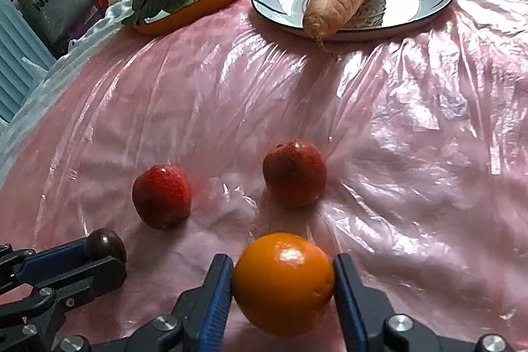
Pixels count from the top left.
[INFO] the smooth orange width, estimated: 3.5 cm
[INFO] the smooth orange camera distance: 10.1 cm
